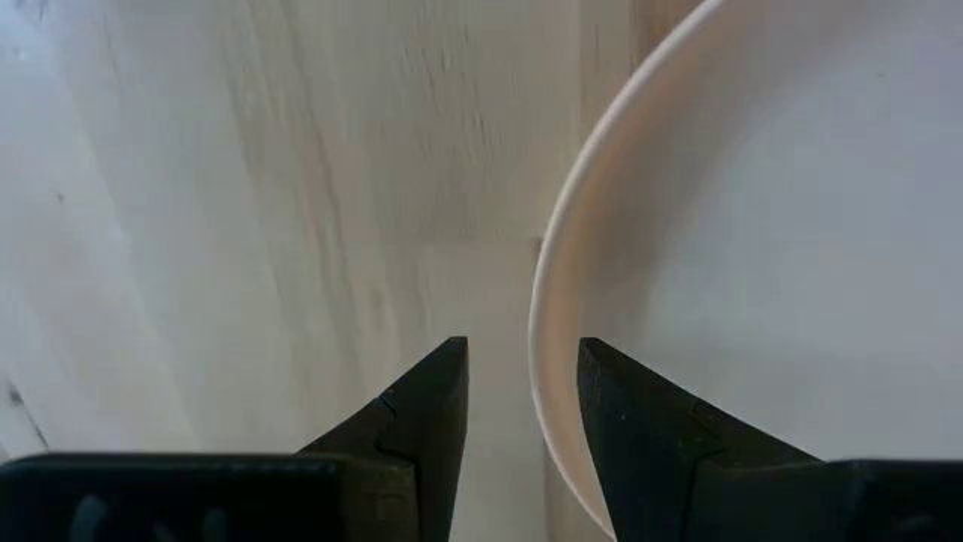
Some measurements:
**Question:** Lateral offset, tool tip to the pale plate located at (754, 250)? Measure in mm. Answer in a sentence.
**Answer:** I need to move sideways to line up with the pale plate, and the move is 57 millimetres right.

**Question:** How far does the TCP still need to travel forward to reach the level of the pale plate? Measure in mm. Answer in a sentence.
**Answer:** Along the gripper's pointing direction, the pale plate lies ahead of the fingertips by 19 millimetres.

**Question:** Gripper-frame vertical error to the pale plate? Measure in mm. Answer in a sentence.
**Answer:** The TCP, moving up or down in the tool frame to center on the pale plate, needs to go 20 millimetres up.

